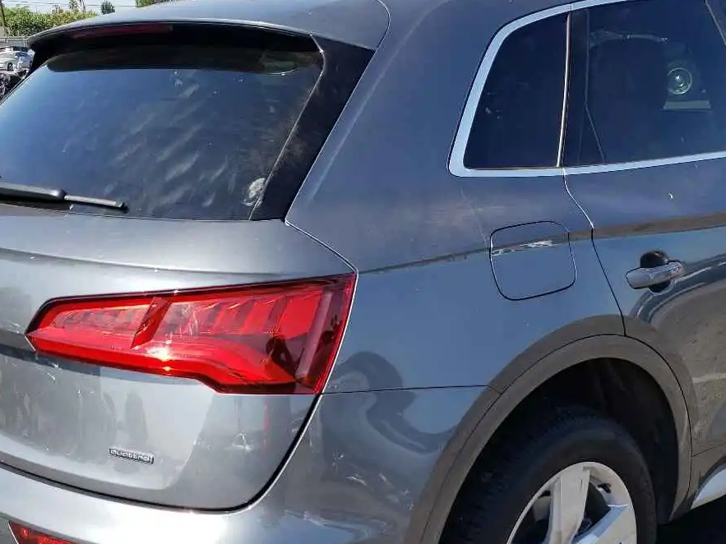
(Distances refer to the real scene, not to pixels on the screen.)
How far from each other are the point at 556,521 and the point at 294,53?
121 centimetres

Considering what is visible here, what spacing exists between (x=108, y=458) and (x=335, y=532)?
0.46m

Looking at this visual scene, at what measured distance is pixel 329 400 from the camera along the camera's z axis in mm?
1890

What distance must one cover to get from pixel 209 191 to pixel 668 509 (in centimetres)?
156

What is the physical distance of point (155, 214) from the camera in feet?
6.78

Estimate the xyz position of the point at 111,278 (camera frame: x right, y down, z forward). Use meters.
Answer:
(-0.47, 0.02, 1.97)

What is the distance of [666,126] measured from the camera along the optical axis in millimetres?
2762

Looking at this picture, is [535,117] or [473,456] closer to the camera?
[473,456]

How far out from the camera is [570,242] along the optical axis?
2307 millimetres

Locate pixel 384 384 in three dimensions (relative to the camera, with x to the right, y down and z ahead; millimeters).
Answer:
(41, 217, 1934)

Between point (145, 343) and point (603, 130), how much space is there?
1318mm

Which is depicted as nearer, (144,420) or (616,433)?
(144,420)

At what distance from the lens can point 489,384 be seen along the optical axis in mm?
2058

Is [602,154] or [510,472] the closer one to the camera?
[510,472]

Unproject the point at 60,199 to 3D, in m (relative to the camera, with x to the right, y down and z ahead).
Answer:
(-0.63, -0.15, 2.22)

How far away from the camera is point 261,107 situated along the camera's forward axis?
2.19 m

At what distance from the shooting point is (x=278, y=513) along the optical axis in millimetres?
1876

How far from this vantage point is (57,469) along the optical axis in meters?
2.05

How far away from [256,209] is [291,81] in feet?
1.21

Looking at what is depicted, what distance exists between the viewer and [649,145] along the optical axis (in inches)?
106

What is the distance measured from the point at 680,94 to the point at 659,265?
61 centimetres
